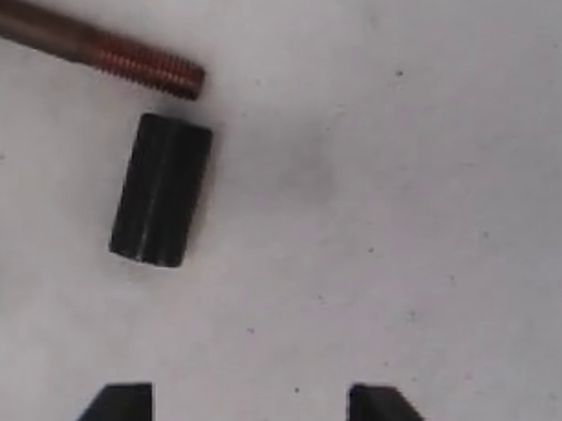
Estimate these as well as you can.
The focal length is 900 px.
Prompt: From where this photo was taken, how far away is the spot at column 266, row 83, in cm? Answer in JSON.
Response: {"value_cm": 28.0}

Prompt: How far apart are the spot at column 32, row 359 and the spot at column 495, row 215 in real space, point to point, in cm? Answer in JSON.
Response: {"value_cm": 14.5}

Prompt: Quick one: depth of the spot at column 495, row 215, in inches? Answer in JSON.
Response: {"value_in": 10.9}

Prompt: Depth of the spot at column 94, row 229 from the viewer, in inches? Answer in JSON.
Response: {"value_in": 10.6}

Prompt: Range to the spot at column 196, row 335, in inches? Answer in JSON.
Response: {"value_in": 10.5}

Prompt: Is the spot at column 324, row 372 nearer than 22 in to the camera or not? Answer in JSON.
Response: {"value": true}

